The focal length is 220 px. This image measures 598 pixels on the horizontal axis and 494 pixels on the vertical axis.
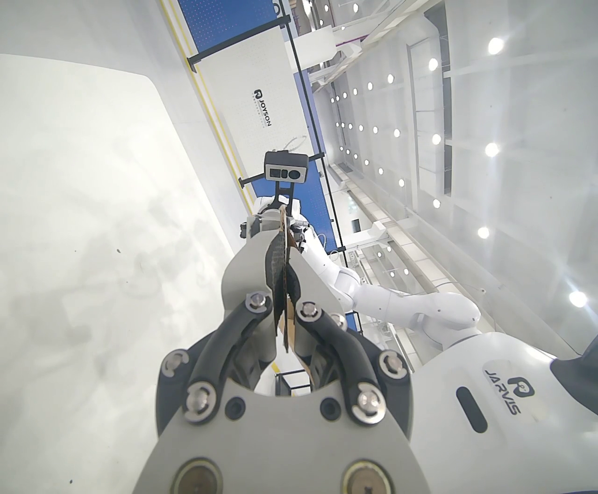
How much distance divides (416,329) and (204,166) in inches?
86.63

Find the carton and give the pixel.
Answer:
(290, 242)

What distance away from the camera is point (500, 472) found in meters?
0.256

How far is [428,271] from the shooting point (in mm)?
5238

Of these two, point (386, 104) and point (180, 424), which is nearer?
point (180, 424)

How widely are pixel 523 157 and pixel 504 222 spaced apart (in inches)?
40.08

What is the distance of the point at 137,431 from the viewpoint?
0.262 m

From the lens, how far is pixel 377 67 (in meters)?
5.016

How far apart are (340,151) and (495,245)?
5168mm

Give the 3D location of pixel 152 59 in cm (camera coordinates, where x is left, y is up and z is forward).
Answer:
(103.7, 149.5, 163.0)

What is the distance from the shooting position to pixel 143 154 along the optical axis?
16.08 inches

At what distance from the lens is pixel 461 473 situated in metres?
0.284

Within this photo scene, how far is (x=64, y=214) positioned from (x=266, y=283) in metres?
0.291

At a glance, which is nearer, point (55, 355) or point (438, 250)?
point (55, 355)

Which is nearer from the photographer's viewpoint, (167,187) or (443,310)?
(167,187)

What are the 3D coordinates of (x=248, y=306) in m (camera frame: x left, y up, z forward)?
(0.015, -0.022, 0.089)

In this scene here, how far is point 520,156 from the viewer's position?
2.845 m

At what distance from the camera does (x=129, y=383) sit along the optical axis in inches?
10.79
